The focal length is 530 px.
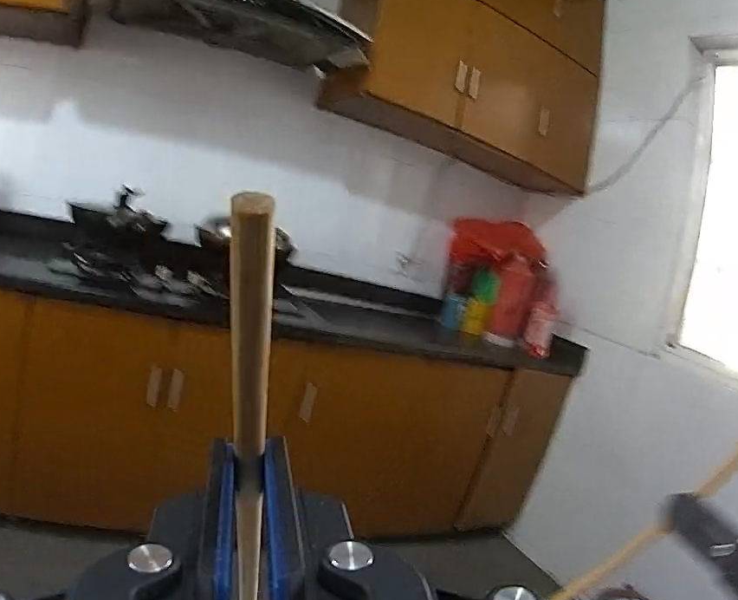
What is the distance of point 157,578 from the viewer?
0.066 meters

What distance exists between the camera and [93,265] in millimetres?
1363

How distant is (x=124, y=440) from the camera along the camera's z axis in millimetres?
1287

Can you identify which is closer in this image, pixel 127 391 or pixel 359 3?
pixel 127 391

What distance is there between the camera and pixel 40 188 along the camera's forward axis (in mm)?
1527

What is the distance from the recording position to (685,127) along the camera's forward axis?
177.2 cm

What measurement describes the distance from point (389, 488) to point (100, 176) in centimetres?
146.1

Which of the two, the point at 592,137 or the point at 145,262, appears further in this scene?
the point at 592,137

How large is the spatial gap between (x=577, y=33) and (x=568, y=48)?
115mm

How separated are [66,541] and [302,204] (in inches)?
56.81

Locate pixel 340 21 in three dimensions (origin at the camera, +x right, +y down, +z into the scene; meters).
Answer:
(-0.047, -0.832, 1.445)

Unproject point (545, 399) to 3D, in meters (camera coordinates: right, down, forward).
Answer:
(0.711, 0.376, 2.010)

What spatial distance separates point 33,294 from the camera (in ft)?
3.617

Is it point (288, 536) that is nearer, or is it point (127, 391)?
point (288, 536)

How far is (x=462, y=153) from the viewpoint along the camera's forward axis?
85.14 inches

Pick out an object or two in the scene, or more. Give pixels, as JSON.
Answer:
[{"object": "wooden chopstick", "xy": [251, 314]}]

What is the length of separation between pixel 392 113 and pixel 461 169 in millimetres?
611

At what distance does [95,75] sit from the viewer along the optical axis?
1.541m
